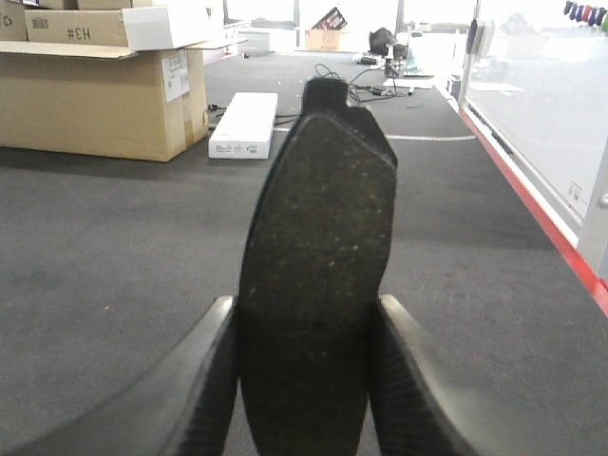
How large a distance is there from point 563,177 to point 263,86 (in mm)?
1513

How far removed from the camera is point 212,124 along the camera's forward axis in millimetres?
1393

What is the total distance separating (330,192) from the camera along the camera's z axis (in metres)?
0.111

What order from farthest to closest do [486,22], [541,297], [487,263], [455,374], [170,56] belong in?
[486,22], [170,56], [487,263], [541,297], [455,374]

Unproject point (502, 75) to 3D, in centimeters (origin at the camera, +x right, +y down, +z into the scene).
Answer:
(55.9, -38.7, 132.6)

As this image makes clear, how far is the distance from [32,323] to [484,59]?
147.9 cm

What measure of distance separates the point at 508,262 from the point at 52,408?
60.8 centimetres

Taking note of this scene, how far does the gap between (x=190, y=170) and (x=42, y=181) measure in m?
0.291

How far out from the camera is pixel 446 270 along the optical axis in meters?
0.677

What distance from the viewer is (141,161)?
108.3 centimetres

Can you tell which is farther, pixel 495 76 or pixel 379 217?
pixel 495 76

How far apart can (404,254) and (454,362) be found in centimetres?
63.9

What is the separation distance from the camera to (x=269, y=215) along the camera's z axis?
0.365 feet

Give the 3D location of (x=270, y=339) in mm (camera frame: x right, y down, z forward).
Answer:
(-8, 32, 117)

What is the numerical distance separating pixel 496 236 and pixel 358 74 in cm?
190.8

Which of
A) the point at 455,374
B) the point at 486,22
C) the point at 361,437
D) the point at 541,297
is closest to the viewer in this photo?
the point at 455,374

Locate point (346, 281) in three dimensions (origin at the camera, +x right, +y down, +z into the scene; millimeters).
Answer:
(11, 17, 115)

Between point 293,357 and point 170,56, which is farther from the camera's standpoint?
point 170,56

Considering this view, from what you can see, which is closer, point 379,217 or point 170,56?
point 379,217

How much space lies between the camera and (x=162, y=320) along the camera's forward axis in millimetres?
560

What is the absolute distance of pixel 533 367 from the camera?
0.501 m

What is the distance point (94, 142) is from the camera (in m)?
1.093

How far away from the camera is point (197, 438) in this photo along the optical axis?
0.075 meters
